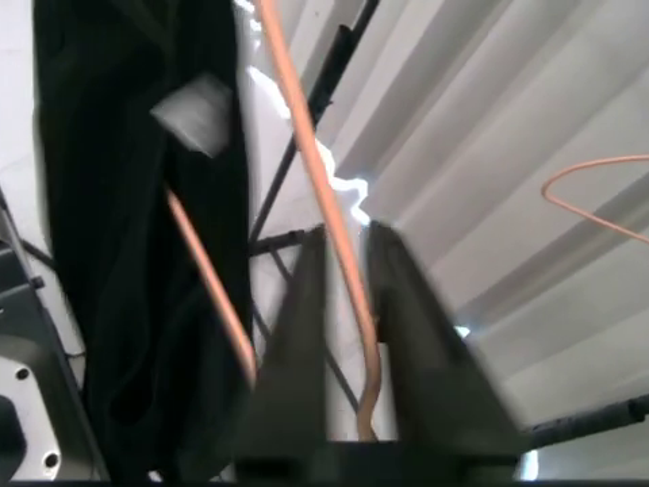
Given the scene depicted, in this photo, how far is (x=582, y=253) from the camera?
102.5 centimetres

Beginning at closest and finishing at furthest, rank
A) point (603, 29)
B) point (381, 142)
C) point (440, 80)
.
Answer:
point (603, 29)
point (440, 80)
point (381, 142)

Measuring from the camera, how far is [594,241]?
0.999 m

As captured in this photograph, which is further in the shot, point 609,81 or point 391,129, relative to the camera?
point 391,129

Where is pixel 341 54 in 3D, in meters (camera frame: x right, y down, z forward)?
(0.029, -0.339, 0.786)

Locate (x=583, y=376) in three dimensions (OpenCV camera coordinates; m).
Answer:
(0.633, 0.326, 1.080)

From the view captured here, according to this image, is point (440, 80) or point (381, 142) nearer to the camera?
point (440, 80)

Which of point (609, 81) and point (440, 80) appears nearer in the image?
point (609, 81)

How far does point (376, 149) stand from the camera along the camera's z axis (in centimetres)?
148.3

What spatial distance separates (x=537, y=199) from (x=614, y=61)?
0.328 metres

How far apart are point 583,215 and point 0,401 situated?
1045 millimetres

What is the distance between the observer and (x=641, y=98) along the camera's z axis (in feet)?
2.840

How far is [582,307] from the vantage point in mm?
1050

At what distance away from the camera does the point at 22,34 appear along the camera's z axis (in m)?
1.415

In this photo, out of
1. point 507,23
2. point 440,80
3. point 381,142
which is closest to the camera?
point 507,23

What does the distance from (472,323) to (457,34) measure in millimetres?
811

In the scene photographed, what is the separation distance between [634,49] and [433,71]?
1.620 feet

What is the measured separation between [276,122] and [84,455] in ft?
4.835

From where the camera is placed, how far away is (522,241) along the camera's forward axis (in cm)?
113.5

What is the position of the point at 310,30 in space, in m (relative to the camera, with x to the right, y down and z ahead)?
(-0.052, -0.750, 1.534)

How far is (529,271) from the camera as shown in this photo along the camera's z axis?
113.8 centimetres

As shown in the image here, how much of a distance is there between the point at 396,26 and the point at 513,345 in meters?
0.957

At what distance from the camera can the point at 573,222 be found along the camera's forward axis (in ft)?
3.350
